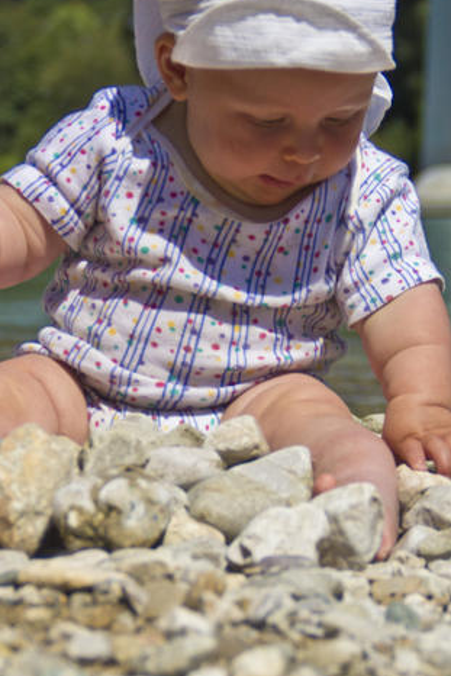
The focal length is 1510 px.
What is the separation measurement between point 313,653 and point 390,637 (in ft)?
0.41

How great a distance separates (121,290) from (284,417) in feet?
1.38

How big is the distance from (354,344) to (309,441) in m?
3.30

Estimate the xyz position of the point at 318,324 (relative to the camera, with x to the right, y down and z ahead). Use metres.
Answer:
(0.18, -0.03, 2.90)

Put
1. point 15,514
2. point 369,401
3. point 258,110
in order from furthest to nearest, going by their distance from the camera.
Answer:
point 369,401
point 258,110
point 15,514

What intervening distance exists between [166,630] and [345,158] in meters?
1.14

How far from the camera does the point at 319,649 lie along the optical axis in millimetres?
1639

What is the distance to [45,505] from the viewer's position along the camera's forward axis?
2.05m

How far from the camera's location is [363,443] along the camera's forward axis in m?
2.40

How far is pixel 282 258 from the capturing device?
278 cm

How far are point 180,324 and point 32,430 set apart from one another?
0.65 meters

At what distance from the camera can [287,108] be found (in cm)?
248

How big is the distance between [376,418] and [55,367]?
0.83 metres

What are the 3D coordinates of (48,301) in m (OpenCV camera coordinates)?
(-0.35, -0.07, 2.95)

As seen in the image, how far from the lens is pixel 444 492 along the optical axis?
2364 millimetres

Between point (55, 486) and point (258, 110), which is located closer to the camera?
point (55, 486)

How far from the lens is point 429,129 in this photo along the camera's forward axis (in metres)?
28.8

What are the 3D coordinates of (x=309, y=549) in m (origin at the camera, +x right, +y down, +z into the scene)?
(0.11, 0.29, 2.04)

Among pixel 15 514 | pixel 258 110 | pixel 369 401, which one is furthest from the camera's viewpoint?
pixel 369 401

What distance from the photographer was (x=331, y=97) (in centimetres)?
248

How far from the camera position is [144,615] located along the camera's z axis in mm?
1731

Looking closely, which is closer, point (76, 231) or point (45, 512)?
point (45, 512)

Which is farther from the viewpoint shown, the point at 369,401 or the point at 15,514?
the point at 369,401
